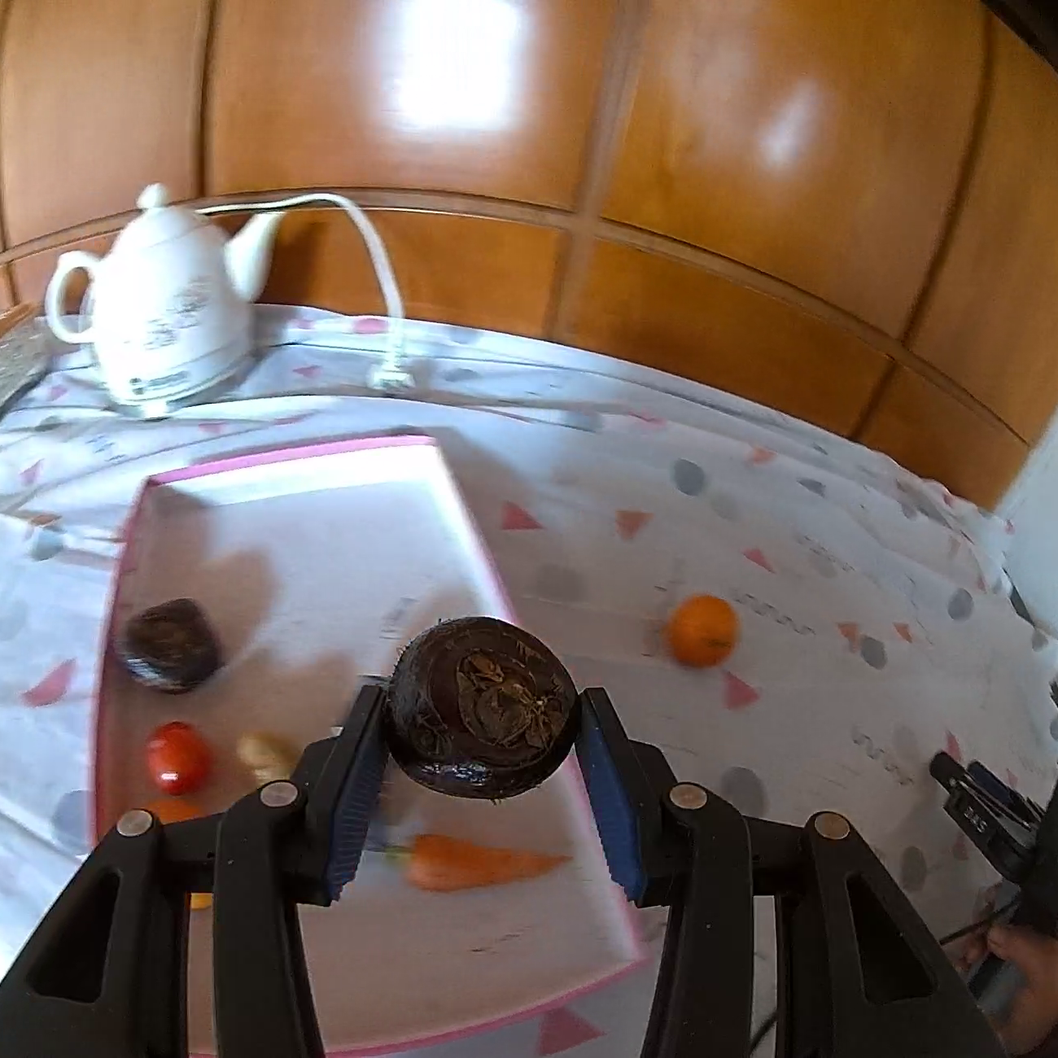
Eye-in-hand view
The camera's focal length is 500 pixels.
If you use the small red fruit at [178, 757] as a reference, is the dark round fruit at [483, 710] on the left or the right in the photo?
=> Right
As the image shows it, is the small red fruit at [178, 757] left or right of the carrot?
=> Left
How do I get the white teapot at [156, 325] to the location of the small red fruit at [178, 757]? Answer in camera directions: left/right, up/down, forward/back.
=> 135 mm right, then 259 mm down, then 137 mm back
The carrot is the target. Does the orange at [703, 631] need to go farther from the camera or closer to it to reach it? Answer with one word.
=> Closer
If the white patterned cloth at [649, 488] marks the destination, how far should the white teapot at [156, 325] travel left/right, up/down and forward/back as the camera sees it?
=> 376 mm right, then 128 mm down, then 62 mm forward
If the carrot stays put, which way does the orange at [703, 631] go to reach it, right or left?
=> Left
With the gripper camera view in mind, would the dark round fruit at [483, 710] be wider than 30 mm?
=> Yes
